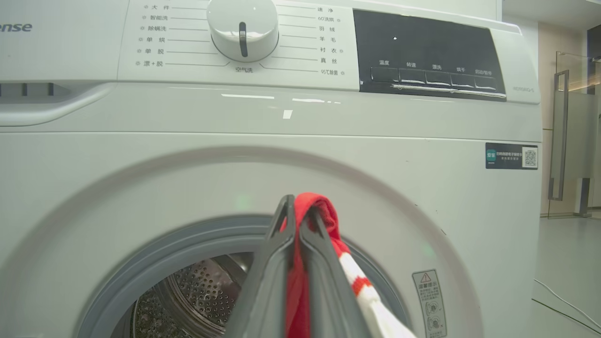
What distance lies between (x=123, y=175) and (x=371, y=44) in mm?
212

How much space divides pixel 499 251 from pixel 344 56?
21.9 cm

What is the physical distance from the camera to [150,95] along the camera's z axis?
0.159m

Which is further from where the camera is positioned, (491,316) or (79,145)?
(491,316)

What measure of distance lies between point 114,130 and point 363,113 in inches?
7.18

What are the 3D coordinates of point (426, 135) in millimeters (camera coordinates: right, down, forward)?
(103, -25, 185)

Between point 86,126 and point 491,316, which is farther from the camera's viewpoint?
point 491,316

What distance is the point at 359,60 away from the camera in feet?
0.581

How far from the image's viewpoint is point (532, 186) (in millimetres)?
201

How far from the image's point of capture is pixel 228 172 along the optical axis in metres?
0.177

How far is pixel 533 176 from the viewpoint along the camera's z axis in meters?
0.200

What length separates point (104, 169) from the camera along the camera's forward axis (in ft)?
0.527

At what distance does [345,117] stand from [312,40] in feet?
0.208

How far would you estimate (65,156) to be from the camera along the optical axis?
0.153m

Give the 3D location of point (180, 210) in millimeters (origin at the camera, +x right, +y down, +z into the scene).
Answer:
(-91, 33, 174)

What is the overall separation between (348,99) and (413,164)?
0.075 metres

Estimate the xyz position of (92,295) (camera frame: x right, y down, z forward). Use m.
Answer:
(-0.159, 0.099, 0.168)

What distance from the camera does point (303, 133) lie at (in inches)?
6.86

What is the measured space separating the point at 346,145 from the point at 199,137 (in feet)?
0.360

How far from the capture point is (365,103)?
0.586 ft

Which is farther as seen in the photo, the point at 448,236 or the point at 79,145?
the point at 448,236
